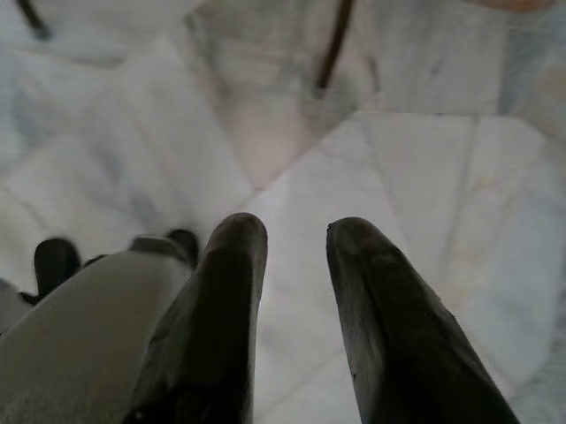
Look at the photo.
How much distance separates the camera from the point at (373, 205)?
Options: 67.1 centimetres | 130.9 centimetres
67.1 centimetres
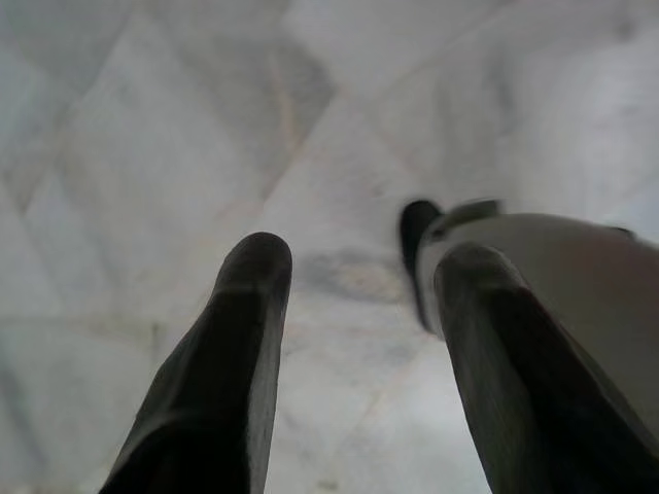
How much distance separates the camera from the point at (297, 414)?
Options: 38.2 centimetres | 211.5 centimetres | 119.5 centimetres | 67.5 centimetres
67.5 centimetres
